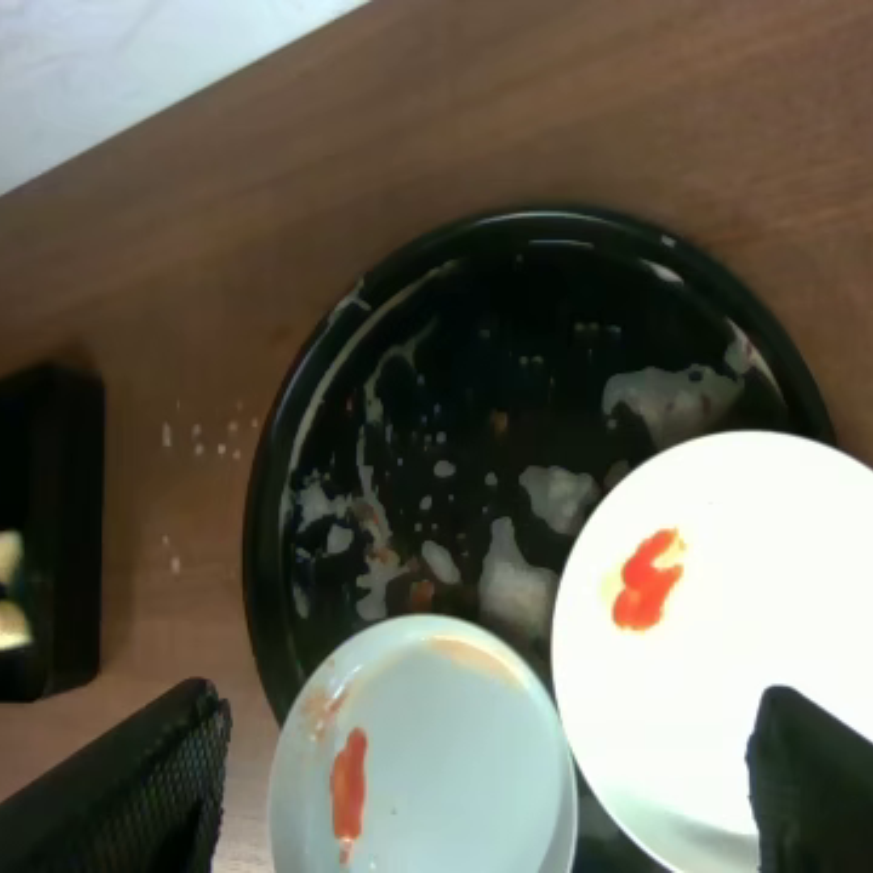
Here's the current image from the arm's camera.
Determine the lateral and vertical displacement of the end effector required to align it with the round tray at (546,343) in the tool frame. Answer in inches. right by 1.3; down by 2.5
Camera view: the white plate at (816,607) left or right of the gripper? right
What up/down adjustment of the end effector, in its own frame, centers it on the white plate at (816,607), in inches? down by 5.3
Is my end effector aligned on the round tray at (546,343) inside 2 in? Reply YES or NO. NO
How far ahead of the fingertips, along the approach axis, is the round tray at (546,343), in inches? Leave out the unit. 13.6
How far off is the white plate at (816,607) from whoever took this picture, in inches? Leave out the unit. 13.2
